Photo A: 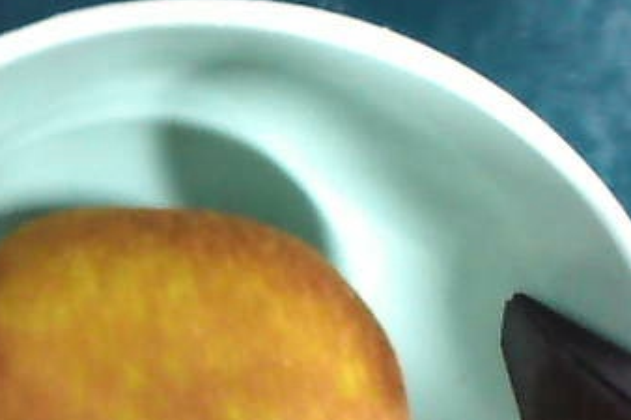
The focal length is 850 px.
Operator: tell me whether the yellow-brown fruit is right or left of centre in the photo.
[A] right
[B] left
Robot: B
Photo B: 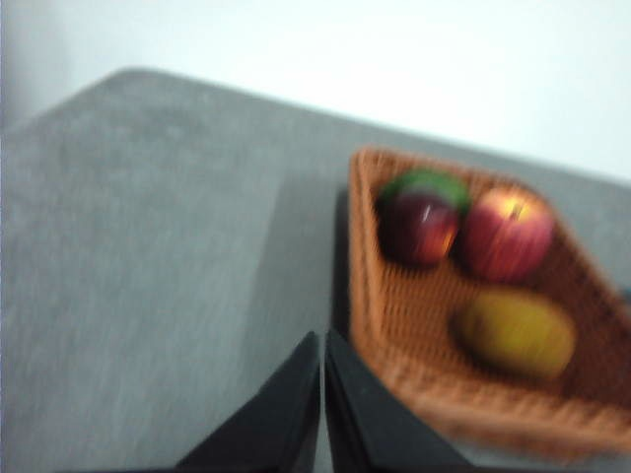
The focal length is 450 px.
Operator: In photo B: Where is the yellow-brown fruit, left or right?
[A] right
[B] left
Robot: A
